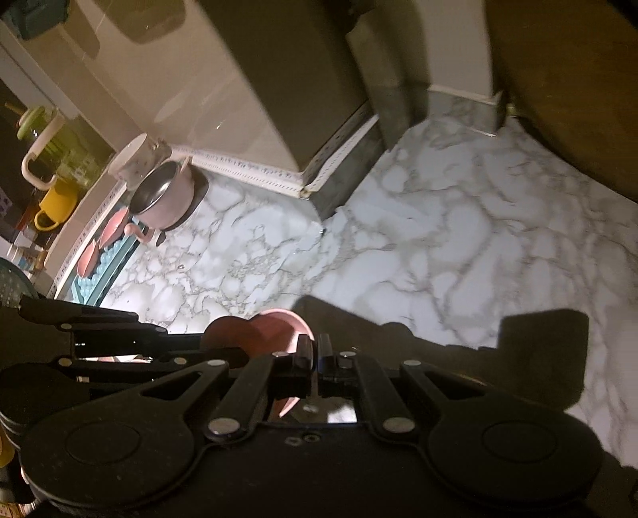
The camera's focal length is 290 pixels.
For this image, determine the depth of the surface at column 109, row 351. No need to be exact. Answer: Approx. 13 centimeters
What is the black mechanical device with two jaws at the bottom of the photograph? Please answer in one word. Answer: Gripper
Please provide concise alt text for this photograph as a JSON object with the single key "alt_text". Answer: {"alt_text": "A black robotic gripper above a marble-patterned surface, with assorted kitchenware near a tiled wall."}
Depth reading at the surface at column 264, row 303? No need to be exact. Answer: Approx. 35 centimeters
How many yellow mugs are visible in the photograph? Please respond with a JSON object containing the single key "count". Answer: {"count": 1}
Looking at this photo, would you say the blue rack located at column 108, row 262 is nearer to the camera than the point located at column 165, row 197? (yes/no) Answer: No
